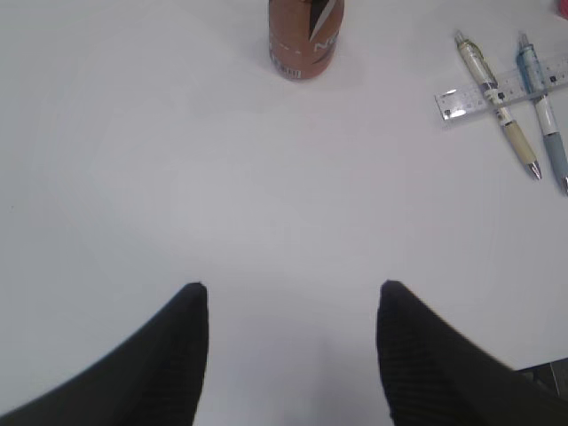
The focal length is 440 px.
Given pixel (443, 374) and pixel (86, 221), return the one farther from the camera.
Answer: pixel (86, 221)
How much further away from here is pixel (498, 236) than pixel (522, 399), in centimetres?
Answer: approximately 30.6 centimetres
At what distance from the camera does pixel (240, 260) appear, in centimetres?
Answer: approximately 36.6 centimetres
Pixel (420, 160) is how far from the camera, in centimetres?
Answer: approximately 38.1 centimetres
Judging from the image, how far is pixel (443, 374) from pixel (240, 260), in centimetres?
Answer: approximately 29.8 centimetres
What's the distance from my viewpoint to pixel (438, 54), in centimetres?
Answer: approximately 39.6 centimetres
